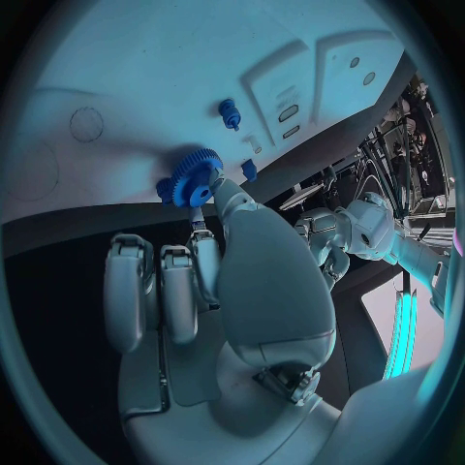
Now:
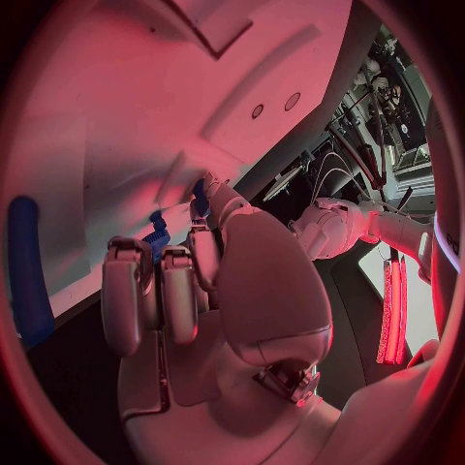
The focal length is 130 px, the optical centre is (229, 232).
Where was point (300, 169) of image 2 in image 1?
[321, 187]
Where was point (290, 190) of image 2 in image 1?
[305, 207]
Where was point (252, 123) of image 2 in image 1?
[345, 71]
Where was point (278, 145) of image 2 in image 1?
[330, 132]
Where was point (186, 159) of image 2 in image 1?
[302, 50]
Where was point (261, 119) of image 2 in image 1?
[350, 74]
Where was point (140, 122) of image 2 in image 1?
out of view
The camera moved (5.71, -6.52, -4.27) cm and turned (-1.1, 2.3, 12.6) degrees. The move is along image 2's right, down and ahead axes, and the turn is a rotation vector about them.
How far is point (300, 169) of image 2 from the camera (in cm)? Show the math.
Match in image 1: (321, 187)
Lens distortion: too large to triangulate
Depth ≈ 130.1 cm
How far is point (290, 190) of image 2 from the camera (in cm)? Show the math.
Match in image 1: (305, 207)
Lens distortion: too large to triangulate
Depth ≈ 213.3 cm
